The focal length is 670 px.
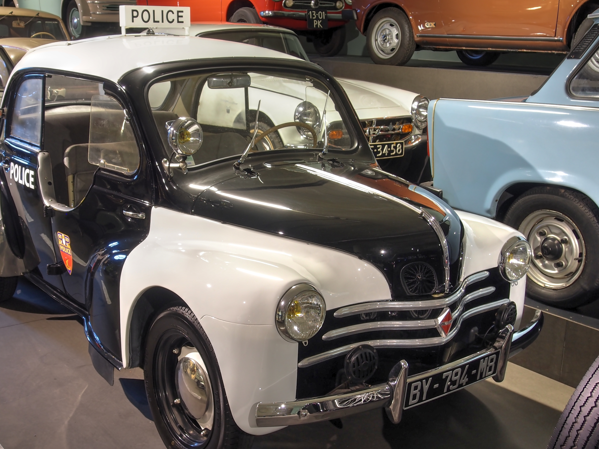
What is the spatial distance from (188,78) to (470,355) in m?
1.72

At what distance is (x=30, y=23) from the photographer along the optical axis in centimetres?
1020

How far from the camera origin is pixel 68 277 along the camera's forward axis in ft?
11.0

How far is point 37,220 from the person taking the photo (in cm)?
351

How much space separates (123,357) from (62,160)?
1438 mm

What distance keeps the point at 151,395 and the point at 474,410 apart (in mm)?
1543

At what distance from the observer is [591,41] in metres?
3.79

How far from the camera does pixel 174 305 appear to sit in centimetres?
259

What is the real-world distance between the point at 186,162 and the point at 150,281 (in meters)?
0.55

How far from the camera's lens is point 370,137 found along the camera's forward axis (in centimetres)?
545

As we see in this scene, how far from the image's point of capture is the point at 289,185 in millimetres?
2830

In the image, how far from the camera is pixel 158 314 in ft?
8.81

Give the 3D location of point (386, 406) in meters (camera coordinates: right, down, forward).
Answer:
(0.30, 0.64, 2.36)

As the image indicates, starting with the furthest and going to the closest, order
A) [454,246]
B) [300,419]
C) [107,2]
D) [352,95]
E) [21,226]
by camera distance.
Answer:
[107,2] > [352,95] > [21,226] > [454,246] > [300,419]

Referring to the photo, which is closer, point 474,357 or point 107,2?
point 474,357

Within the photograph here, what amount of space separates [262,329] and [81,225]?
4.46 ft

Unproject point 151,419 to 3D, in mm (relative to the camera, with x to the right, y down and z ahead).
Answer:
(-676, 891, 3024)

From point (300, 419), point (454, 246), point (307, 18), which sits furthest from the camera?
point (307, 18)

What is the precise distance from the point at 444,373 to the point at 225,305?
0.87m

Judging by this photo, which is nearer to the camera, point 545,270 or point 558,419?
point 558,419

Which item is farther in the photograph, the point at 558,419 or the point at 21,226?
the point at 21,226

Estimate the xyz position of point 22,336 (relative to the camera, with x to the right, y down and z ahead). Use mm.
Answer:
(-1577, 641, 3761)

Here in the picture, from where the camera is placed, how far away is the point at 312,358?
229 cm
